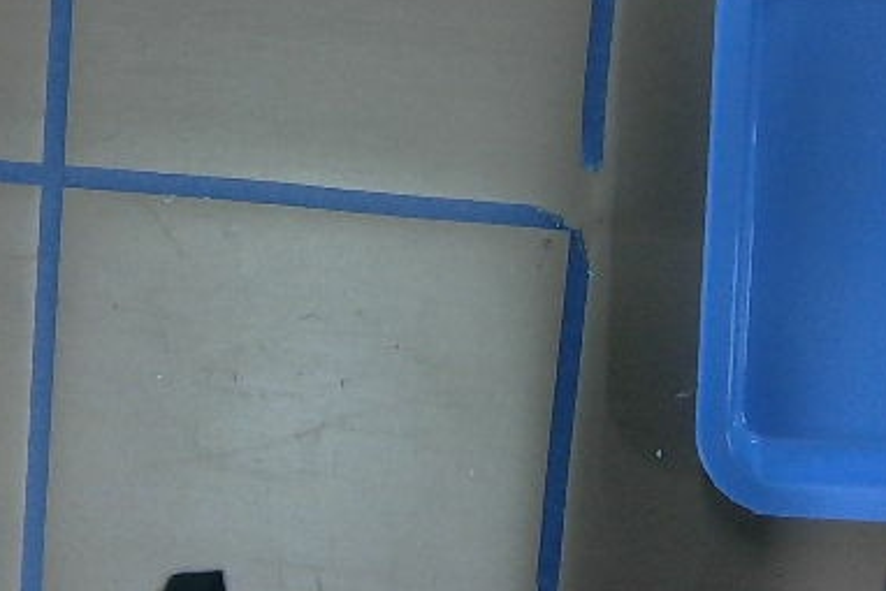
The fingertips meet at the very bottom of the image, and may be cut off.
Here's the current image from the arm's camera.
How much do the fingers need to go left or right to get in line with the tray at (761, 457), in centimetres? Number only. Count right as positive. Answer: 10.8
would 67 cm of forward travel leave the gripper short of the tray at (761, 457)
Answer yes or no. Answer: No
